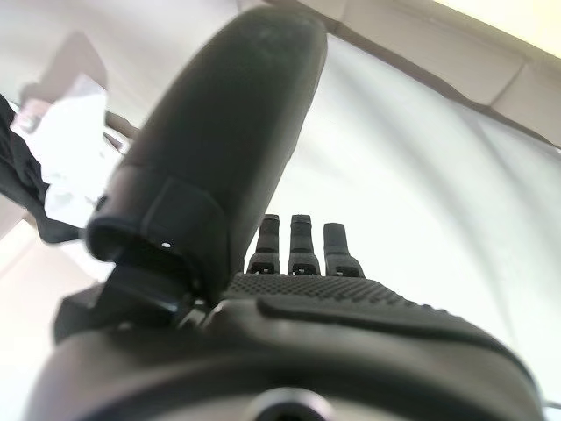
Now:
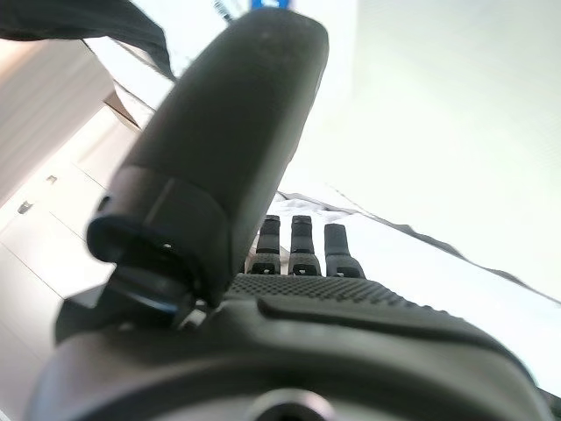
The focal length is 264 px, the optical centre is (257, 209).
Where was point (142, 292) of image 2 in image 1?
on the gripper
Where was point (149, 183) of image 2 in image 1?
on the gripper
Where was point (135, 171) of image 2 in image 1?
on the gripper
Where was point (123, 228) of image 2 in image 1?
on the gripper
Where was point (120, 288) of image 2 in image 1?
on the gripper
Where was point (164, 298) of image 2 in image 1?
on the gripper
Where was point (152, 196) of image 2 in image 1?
on the gripper
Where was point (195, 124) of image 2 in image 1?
on the gripper
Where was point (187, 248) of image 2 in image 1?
on the gripper
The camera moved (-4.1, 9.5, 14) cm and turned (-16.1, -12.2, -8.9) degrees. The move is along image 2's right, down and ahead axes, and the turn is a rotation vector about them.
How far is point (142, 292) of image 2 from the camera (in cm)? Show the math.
Match in image 1: it moves with the camera, so can't triangulate
Depth ~ 4.5 cm
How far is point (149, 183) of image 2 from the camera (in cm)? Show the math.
Match in image 1: it moves with the camera, so can't triangulate
Depth ~ 4.5 cm
